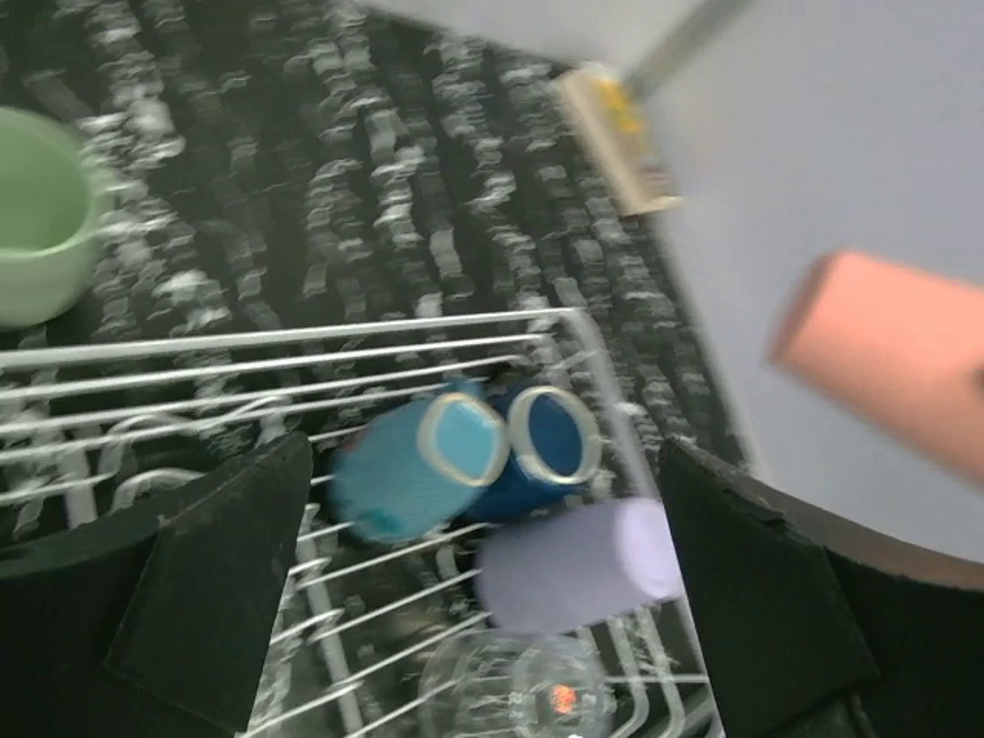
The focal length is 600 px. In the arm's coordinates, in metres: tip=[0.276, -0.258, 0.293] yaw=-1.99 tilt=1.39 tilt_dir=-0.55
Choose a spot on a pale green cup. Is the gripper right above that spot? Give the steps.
Pale green cup: at (56, 199)
Where the gripper would land: (222, 586)
Gap right in the image ≈ -0.138 m
Gap up in the image ≈ 0.174 m
Image right, in the arm's axes = (cos(yaw), sin(yaw)) = (cos(-1.99), sin(-1.99)) = (-0.407, -0.913)
Image up, in the arm's axes = (-sin(yaw), cos(yaw)) = (0.913, -0.407)
Move = gap right × image right + gap up × image up = -0.138 × (-0.407, -0.913) + 0.174 × (0.913, -0.407) = (0.215, 0.055) m
New position = tip + move = (0.276, -0.258) + (0.215, 0.055) = (0.491, -0.203) m
Length of the move = √(0.215² + 0.055²) = 0.222 m
Lined up (within 0.02 m)? 0.222 ≥ 0.02, so no
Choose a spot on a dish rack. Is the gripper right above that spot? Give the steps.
Dish rack: at (108, 426)
Where the gripper would land: (222, 586)
Gap right in the image ≈ -0.082 m
Gap up in the image ≈ 0.082 m
Image right, in the arm's axes = (cos(yaw), sin(yaw)) = (cos(-1.99), sin(-1.99)) = (-0.407, -0.913)
Image up, in the arm's axes = (-sin(yaw), cos(yaw)) = (0.913, -0.407)
Move = gap right × image right + gap up × image up = -0.082 × (-0.407, -0.913) + 0.082 × (0.913, -0.407) = (0.108, 0.041) m
New position = tip + move = (0.276, -0.258) + (0.108, 0.041) = (0.384, -0.217) m
Length of the move = √(0.108² + 0.041²) = 0.116 m
Lined up (within 0.02 m)? 0.116 ≥ 0.02, so no
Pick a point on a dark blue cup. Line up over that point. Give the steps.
Dark blue cup: at (551, 429)
Where the gripper would land: (222, 586)
Gap right in the image ≈ 0.167 m
Gap up in the image ≈ 0.104 m
Image right, in the arm's axes = (cos(yaw), sin(yaw)) = (cos(-1.99), sin(-1.99)) = (-0.407, -0.913)
Image up, in the arm's axes = (-sin(yaw), cos(yaw)) = (0.913, -0.407)
Move = gap right × image right + gap up × image up = 0.167 × (-0.407, -0.913) + 0.104 × (0.913, -0.407) = (0.027, -0.195) m
New position = tip + move = (0.276, -0.258) + (0.027, -0.195) = (0.303, -0.453) m
Length of the move = √(0.027² + (-0.195)²) = 0.197 m
Already lined up (within 0.02 m)? 0.197 ≥ 0.02, so no
